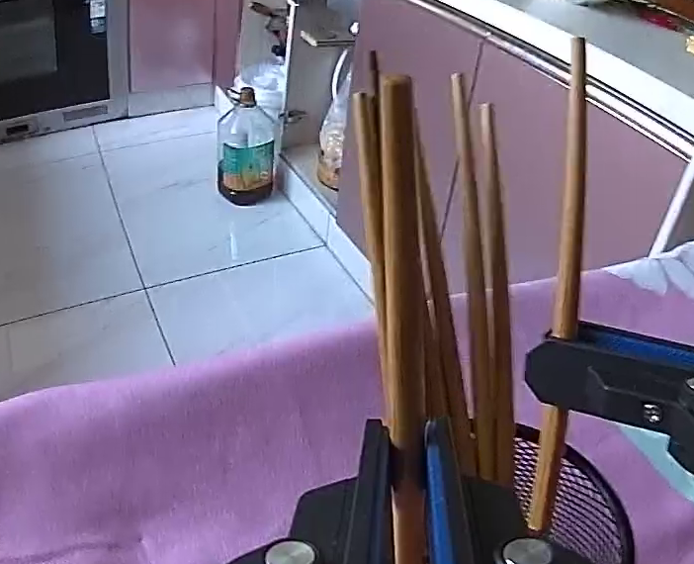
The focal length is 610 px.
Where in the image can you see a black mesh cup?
(580,514)

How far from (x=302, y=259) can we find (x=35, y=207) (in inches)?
33.58

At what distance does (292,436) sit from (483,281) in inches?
7.17

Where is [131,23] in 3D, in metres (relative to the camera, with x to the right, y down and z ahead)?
(-0.778, -0.908, 1.930)

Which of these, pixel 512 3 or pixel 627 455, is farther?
pixel 512 3

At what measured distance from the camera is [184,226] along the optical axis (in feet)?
5.450

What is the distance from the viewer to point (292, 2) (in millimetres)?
1512

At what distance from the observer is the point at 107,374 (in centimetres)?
123.3

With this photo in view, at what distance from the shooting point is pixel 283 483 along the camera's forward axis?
29.2 cm

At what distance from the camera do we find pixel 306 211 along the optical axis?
5.624 feet

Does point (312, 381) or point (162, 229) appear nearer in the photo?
point (312, 381)

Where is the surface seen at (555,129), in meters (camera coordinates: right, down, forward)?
(0.287, -0.214, 0.796)

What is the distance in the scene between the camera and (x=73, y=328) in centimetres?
132.4

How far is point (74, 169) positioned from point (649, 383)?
200.6cm

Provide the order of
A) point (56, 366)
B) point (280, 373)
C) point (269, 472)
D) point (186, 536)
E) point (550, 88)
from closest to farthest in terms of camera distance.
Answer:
point (186, 536)
point (269, 472)
point (280, 373)
point (550, 88)
point (56, 366)

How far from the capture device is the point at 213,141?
80.95 inches

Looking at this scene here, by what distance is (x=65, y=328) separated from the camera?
1321mm

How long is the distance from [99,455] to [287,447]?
9.8cm
